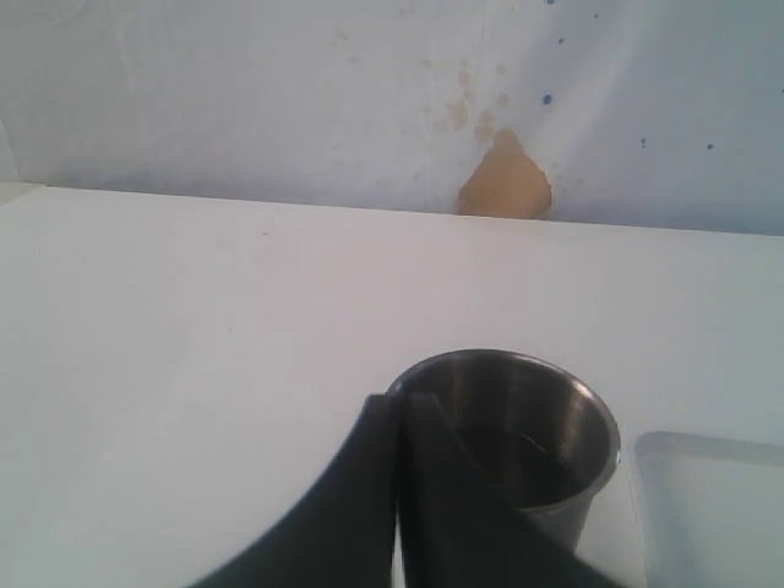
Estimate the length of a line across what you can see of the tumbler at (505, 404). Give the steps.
Actual size ≈ 8.1 cm
Opposite edges: (449, 353), (599, 490)
Size in the image = sqrt((599 - 449)^2 + (490 - 353)^2) = 203 px
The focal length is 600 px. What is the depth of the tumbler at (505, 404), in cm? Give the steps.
Distance = focal length * actual size / size in the image = 600 * 8.1 / 203 = 23.9 cm
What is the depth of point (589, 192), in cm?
73.6
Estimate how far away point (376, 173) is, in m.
0.77
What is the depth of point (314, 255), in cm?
63.1
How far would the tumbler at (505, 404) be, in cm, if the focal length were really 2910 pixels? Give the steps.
Distance = focal length * actual size / size in the image = 2910 * 8.1 / 203 = 116.1 cm
